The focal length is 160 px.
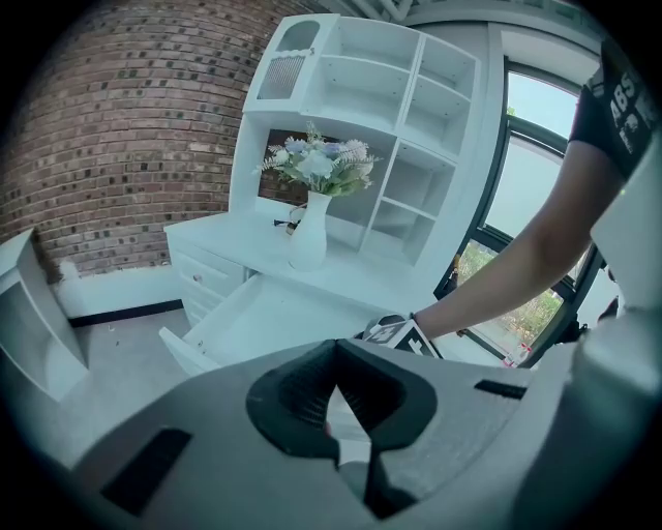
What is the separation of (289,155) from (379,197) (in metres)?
0.417

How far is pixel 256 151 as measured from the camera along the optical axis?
714mm

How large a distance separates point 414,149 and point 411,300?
591 mm

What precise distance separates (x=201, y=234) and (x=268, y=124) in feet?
2.345

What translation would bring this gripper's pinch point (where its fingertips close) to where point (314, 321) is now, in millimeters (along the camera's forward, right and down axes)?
(331, -61, 117)

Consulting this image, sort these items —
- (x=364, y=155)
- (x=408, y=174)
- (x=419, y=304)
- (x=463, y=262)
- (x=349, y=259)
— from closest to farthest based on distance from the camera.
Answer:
(x=364, y=155)
(x=419, y=304)
(x=349, y=259)
(x=408, y=174)
(x=463, y=262)

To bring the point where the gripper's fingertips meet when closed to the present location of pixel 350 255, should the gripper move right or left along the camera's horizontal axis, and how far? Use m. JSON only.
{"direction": "right", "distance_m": 0.061}

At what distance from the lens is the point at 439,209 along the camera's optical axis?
1.936 ft

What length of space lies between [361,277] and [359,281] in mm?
25

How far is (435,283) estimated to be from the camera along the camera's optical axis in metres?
0.981

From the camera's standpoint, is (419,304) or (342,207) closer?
(419,304)

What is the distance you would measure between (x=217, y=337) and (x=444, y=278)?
1273 mm

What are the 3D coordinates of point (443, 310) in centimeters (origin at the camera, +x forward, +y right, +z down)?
(20.3, 16.6, 7.1)

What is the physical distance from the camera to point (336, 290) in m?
0.384

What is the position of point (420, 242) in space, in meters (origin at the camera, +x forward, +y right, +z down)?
(0.695, 0.422, -0.099)

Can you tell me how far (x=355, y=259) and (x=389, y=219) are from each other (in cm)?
47.6

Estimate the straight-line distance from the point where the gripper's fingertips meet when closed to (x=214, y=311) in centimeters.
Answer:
31.1

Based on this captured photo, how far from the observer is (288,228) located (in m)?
0.663

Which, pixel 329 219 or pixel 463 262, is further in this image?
pixel 463 262

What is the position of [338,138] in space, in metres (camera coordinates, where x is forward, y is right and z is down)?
(0.707, 0.031, -0.670)

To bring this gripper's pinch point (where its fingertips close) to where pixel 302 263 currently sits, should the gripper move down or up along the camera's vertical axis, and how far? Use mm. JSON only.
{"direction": "up", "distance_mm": 53}

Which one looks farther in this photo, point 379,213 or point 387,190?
point 379,213

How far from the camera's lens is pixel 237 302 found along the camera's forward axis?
1.151 ft

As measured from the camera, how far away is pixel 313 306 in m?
0.457

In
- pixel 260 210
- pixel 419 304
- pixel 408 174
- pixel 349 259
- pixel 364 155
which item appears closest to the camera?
pixel 364 155

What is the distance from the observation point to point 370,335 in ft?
0.712

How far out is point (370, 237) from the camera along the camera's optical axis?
2.872ft
